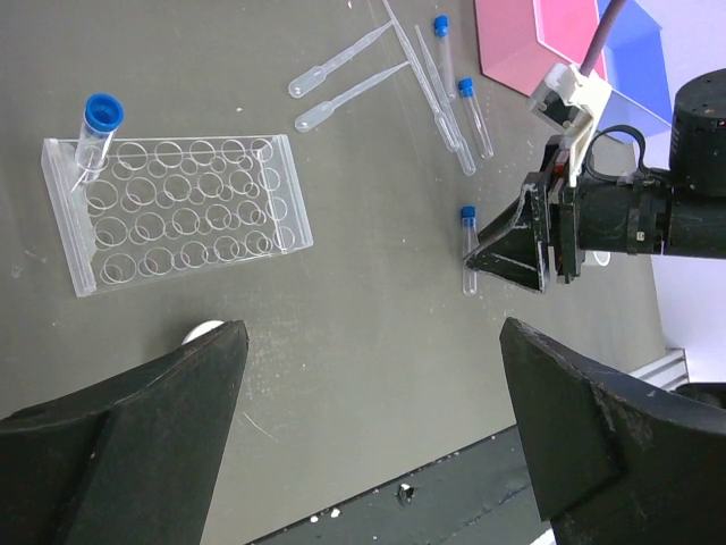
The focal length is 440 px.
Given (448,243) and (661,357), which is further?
(661,357)

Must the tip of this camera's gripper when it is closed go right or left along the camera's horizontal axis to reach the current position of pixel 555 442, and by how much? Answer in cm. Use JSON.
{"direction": "right", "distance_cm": 4.3}

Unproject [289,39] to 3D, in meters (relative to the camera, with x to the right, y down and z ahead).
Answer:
(-0.061, -0.181, 0.340)

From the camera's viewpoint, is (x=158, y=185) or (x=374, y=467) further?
(x=374, y=467)

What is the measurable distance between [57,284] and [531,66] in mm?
481

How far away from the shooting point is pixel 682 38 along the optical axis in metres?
0.739

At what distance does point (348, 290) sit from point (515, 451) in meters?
0.254

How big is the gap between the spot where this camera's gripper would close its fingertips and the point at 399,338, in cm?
22.8

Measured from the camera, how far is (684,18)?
0.737 metres

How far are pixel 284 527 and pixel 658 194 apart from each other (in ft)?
1.119

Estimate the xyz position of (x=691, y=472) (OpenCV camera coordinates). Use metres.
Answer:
(0.043, 0.027, 0.059)

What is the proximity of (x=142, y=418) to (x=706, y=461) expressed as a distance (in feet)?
0.298

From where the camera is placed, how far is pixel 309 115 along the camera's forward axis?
13.45 inches

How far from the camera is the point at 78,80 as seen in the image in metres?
0.248

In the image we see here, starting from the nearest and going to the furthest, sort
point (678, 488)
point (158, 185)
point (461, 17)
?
1. point (678, 488)
2. point (158, 185)
3. point (461, 17)

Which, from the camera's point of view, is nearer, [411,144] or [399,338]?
[399,338]

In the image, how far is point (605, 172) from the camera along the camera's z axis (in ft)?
2.161

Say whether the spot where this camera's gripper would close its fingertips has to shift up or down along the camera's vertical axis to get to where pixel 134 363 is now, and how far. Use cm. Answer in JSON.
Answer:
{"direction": "down", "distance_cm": 3.2}

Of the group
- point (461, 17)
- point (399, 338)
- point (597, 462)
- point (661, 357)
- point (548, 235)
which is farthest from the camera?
point (661, 357)

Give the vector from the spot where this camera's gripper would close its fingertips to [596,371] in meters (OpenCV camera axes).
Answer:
(0.048, 0.002, -0.054)

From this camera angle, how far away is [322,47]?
0.359 metres

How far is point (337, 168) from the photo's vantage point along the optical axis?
0.354 m

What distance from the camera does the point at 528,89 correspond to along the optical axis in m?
0.525

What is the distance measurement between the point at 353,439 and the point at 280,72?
0.924ft

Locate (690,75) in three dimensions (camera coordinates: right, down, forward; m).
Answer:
(0.538, -0.331, 0.734)

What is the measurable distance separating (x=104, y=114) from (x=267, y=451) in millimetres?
217

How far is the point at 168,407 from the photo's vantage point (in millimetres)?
94
